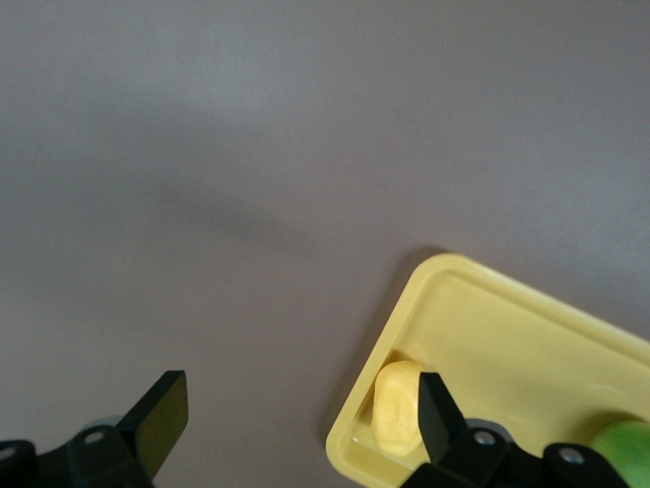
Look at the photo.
From where this photo was taken, how far away is the tray at 528,345? Report lengths in millimetres.

From where the picture was taken, the tray at 528,345 is about 379 millimetres away.

What depth would a depth sensor at the camera report for the potato at 399,407? Report lengths in millimetres.

In this image, the depth of the potato at 399,407 is roughly 384 millimetres.

please estimate depth for the apple at 622,447
Report lengths in millimetres.

Relative to the camera, the apple at 622,447 sits at a depth of 352 millimetres.

Give me the depth of the point at 23,463. Report lengths in millimetres.

The camera sees the point at 23,463 at a depth of 96 millimetres.

In terms of distance to the camera, which is greater: the point at 579,76 or the point at 265,300?

As for the point at 579,76 and the point at 265,300, the farther away is the point at 265,300.

Judging from the image, how far is the apple at 622,447 from the point at 91,201? Report lengths in millimetres.

In the real scene, the apple at 622,447 and the point at 91,201 are separated by 594 millimetres, point to point.

